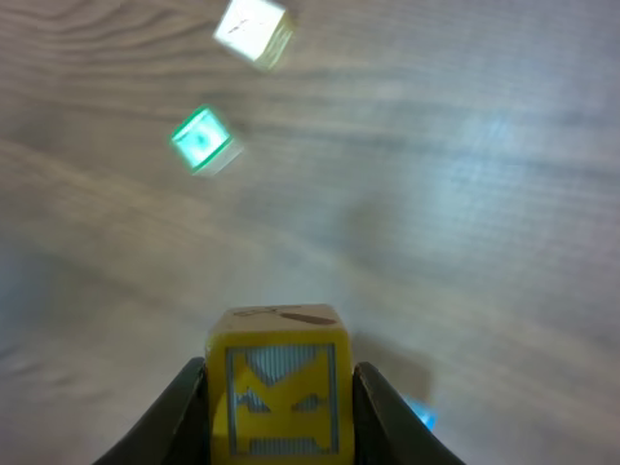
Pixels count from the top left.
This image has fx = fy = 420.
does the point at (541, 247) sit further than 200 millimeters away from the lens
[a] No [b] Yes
b
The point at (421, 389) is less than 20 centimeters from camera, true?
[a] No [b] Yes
a
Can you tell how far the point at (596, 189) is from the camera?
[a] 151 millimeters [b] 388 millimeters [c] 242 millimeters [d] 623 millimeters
c
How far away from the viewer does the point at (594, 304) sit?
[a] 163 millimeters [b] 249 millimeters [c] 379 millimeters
b
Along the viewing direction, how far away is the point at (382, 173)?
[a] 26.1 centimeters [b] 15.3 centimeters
a
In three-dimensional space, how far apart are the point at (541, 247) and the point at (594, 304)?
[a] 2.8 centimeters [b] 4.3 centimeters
b
